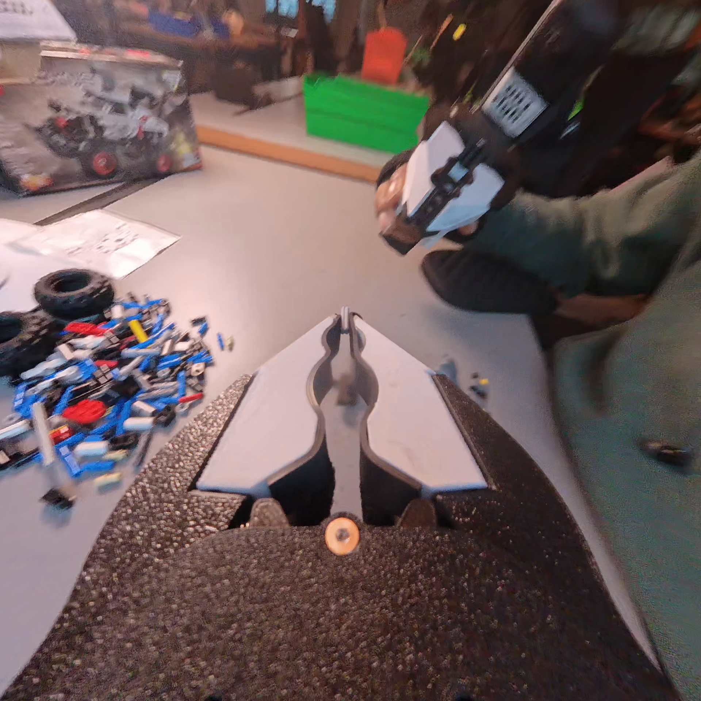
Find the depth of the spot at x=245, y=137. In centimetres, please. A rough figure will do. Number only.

61

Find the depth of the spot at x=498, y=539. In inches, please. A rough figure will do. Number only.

2

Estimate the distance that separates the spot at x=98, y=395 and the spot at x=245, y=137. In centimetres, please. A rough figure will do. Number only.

63

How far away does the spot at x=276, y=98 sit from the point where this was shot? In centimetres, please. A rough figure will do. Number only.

96

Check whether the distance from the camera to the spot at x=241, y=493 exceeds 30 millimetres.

Yes

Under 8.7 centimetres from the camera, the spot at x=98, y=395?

No

